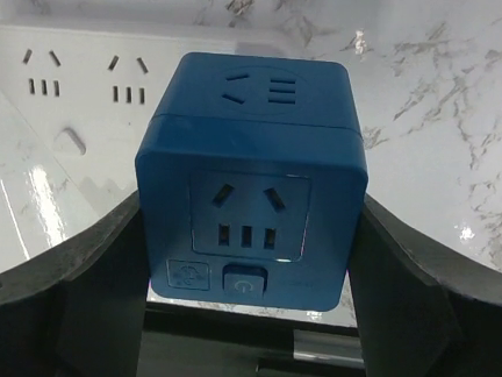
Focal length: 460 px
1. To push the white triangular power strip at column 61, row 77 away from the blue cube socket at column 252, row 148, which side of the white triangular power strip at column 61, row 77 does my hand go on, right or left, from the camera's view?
right
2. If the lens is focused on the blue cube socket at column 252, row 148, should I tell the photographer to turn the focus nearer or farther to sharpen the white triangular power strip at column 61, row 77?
farther
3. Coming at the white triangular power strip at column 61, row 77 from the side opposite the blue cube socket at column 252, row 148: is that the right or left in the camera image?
left
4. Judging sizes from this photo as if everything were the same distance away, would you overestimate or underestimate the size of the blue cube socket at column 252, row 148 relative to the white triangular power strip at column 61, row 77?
overestimate
